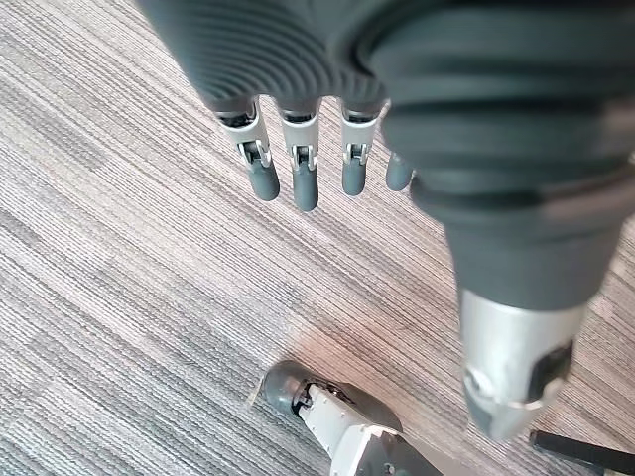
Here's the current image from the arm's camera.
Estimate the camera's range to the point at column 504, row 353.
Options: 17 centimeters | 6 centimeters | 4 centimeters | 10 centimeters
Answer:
6 centimeters
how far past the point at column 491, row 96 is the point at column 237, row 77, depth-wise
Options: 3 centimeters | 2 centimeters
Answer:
3 centimeters
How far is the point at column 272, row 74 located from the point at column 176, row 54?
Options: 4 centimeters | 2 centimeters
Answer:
2 centimeters
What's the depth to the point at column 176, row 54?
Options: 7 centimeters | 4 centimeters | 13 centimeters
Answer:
7 centimeters
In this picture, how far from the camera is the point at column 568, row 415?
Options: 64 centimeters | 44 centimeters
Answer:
44 centimeters
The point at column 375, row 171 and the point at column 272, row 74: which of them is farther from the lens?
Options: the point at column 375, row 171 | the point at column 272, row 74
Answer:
the point at column 375, row 171
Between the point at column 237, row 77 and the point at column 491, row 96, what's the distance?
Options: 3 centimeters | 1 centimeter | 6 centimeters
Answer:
6 centimeters
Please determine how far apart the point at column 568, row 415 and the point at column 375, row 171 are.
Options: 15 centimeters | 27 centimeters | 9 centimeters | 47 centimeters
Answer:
47 centimeters
